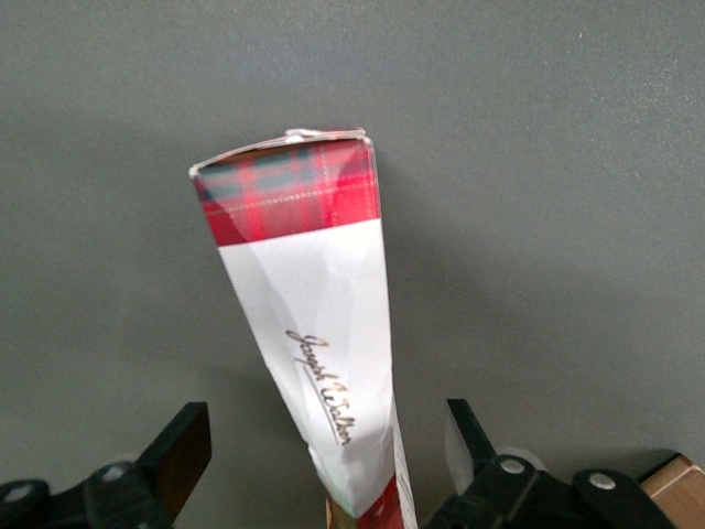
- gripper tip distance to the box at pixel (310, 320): 3.2 inches.
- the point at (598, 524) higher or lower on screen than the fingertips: Lower.
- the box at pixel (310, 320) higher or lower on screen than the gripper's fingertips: Higher.
